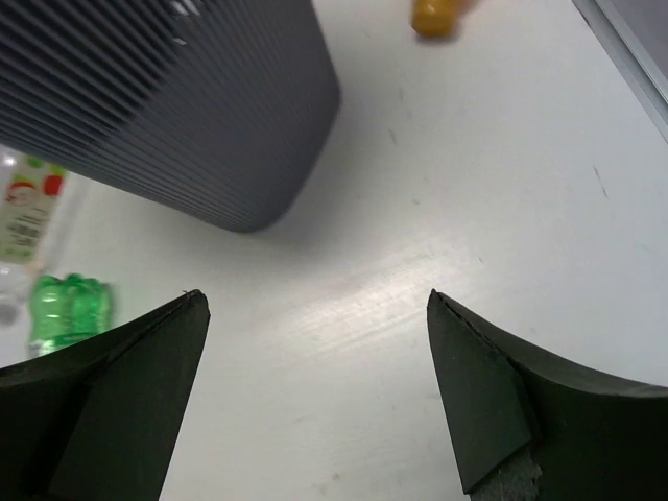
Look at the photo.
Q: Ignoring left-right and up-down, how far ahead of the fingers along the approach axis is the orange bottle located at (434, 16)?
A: ~0.310 m.
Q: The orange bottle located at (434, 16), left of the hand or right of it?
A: Right.
